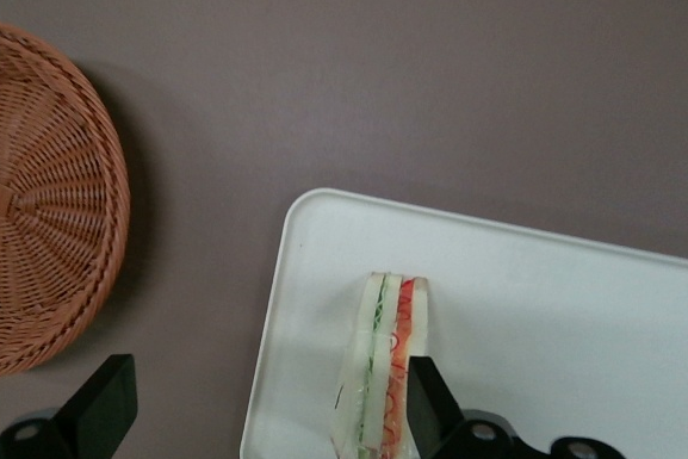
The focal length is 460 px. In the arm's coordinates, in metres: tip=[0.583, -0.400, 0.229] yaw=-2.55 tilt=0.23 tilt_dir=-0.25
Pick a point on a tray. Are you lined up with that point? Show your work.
Tray: pixel (559, 332)
Going straight down, the gripper lands at: (335, 276)
Error right in the image ≈ 0.178 m
Error up in the image ≈ -0.044 m
Image right, in the arm's axes = (cos(yaw), sin(yaw)) = (cos(-2.55), sin(-2.55)) = (-0.830, -0.558)
Image up, in the arm's axes = (-sin(yaw), cos(yaw)) = (0.558, -0.830)
Move = error right · image right + error up · image up = 0.178 · (-0.830, -0.558) + (-0.044) · (0.558, -0.830) = (-0.172, -0.063) m
Target = tip + move = (0.583, -0.400) + (-0.172, -0.063) = (0.411, -0.463) m
Length of the move = √((-0.172)² + (-0.063)²) = 0.183 m
Lined up (within 0.02 m)? 0.183 ≥ 0.02, so no
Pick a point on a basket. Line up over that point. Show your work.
Basket: pixel (26, 186)
Going straight down, the gripper lands at: (335, 276)
Error right in the image ≈ -0.271 m
Error up in the image ≈ 0.081 m
Image right, in the arm's axes = (cos(yaw), sin(yaw)) = (cos(-2.55), sin(-2.55)) = (-0.830, -0.558)
Image up, in the arm's axes = (-sin(yaw), cos(yaw)) = (0.558, -0.830)
Move = error right · image right + error up · image up = -0.271 · (-0.830, -0.558) + 0.081 · (0.558, -0.830) = (0.270, 0.084) m
Target = tip + move = (0.583, -0.400) + (0.270, 0.084) = (0.853, -0.316) m
Length of the move = √(0.270² + 0.084²) = 0.283 m
Already lined up (within 0.02 m)? 0.283 ≥ 0.02, so no
